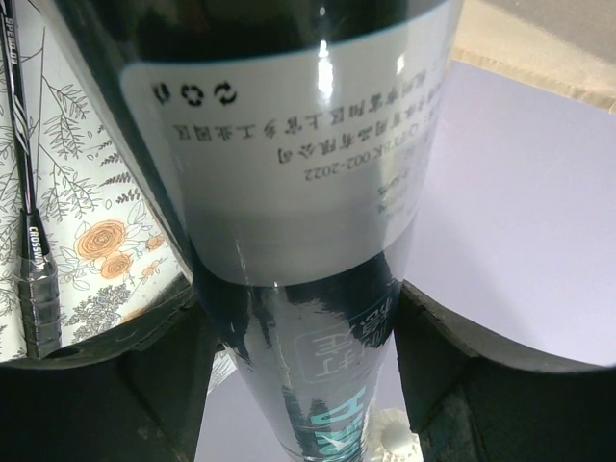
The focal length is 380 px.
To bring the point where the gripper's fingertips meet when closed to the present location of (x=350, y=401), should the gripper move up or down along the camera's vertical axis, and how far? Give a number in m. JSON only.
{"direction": "down", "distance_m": 0.044}

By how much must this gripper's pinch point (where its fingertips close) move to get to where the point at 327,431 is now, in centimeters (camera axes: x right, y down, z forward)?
(1.0, 6.4, 0.8)

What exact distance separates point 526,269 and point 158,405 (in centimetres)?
79.8

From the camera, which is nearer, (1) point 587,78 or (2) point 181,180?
(2) point 181,180

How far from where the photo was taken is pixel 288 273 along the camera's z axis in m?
0.08

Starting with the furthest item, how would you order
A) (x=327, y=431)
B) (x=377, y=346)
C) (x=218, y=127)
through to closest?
1. (x=327, y=431)
2. (x=377, y=346)
3. (x=218, y=127)

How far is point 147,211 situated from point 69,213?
66mm

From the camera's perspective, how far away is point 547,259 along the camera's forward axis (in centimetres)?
68.9

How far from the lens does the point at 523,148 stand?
0.62 m

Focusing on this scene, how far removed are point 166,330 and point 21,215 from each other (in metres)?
0.20

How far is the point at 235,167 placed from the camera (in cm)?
6.5

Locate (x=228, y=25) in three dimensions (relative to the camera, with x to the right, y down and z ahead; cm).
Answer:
(-1.1, -2.8, 5.0)

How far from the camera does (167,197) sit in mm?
75

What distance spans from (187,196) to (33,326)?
11.03 inches

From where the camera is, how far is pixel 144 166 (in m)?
0.07

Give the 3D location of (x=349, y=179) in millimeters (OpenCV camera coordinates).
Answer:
(8, -10, 72)

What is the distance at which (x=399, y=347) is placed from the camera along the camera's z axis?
4.90 inches

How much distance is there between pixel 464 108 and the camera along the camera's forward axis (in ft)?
2.14

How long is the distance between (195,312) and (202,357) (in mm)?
17

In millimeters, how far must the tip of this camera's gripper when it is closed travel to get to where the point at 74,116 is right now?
176

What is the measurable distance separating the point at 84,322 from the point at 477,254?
2.390ft

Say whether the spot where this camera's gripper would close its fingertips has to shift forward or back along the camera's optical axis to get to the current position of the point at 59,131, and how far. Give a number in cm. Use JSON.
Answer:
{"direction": "forward", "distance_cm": 6.8}

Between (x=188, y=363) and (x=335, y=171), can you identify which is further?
(x=188, y=363)

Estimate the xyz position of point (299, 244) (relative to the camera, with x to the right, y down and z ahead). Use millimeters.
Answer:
(-2, 2, 79)

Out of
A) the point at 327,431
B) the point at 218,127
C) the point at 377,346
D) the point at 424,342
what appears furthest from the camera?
the point at 327,431

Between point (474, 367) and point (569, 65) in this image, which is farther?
point (569, 65)

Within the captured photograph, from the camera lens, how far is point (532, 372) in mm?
53
